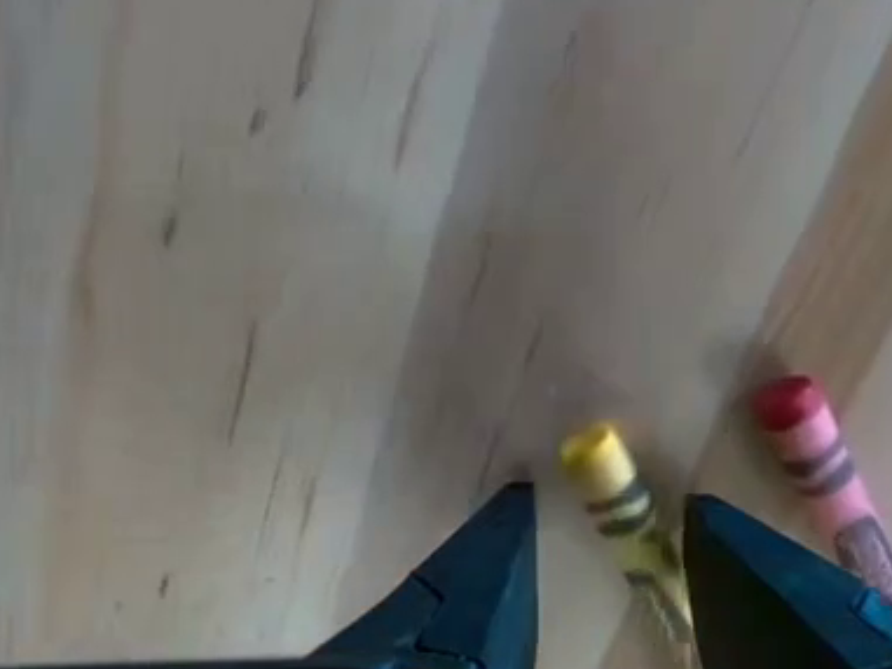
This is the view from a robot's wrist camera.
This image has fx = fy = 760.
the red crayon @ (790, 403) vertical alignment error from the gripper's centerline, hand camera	up: 1.8 cm
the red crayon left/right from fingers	right: 2.1 cm
